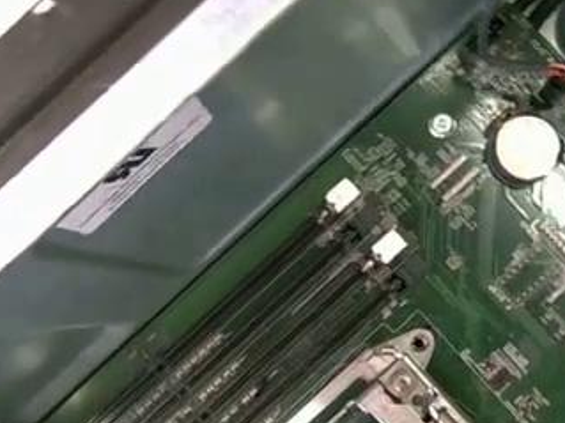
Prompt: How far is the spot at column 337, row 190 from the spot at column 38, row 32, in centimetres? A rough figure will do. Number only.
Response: 14

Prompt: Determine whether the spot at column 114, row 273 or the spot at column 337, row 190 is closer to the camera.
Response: spot at column 114, row 273

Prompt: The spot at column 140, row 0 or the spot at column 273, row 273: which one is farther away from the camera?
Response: spot at column 273, row 273

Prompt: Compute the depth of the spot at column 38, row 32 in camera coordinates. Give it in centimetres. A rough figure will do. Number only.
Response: 8

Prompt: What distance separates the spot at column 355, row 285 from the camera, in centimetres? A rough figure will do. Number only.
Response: 22

